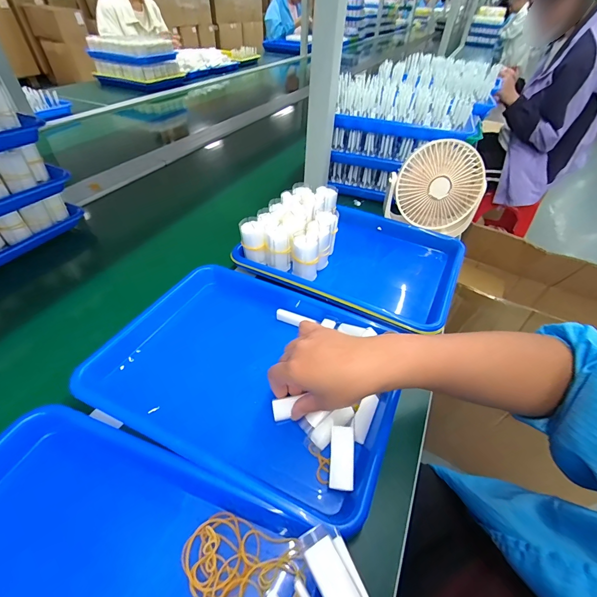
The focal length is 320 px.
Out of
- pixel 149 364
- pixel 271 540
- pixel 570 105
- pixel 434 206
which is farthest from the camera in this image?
pixel 570 105

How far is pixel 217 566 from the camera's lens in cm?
25.1

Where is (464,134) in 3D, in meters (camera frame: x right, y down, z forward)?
(0.316, -0.311, 0.602)

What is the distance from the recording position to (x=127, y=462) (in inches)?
11.86

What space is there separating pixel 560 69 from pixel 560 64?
0.071 feet

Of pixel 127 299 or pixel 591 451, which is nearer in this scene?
pixel 591 451

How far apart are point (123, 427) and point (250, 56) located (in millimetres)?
2066

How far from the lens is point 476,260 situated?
94.3cm

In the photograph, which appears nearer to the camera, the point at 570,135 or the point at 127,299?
the point at 127,299

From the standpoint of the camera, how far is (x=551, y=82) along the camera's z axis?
3.387 feet

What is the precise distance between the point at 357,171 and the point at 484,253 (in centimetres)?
46.9

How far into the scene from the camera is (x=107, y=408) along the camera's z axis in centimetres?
32.9

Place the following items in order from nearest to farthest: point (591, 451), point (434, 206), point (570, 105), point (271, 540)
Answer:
point (591, 451), point (271, 540), point (434, 206), point (570, 105)

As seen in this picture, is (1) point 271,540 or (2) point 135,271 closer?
(1) point 271,540

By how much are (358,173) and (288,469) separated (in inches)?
24.94

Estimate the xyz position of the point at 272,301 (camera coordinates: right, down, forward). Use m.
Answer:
(-0.038, 0.004, 0.462)

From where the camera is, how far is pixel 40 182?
1.715ft

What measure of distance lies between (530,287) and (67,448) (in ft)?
3.667

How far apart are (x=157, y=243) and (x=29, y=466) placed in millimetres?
520

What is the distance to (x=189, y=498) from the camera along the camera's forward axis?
28.8 centimetres

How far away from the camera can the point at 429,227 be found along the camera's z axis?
0.582m

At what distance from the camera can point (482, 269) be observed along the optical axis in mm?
932

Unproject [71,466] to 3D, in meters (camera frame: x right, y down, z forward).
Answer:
(-0.215, 0.160, 0.301)
